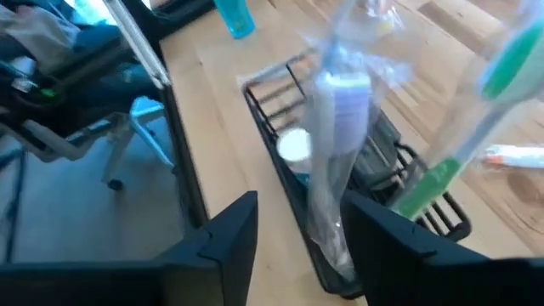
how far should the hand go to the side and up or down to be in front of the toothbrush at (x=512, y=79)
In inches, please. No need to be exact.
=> 2 right and 2 up
